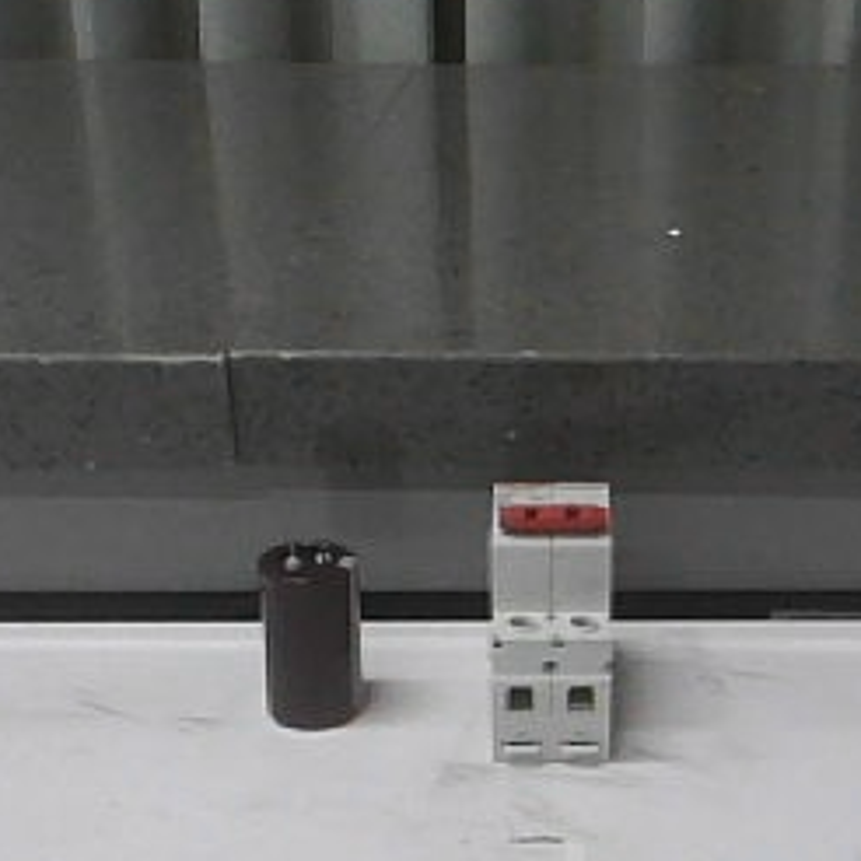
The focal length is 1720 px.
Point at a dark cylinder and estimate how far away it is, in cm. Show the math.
Position in the image: (306, 635)
Edges: (306, 545), (319, 730)
Size in pixels = √((319 − 306)² + (730 − 545)²) = 185 px
Physical size ≈ 5.7 cm
Distance = focal length × physical size ÷ size in pixels = 1720 × 5.7 ÷ 185 = 53.0 cm
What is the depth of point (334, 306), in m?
0.604
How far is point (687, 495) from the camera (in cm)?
58.4
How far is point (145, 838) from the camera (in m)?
0.476
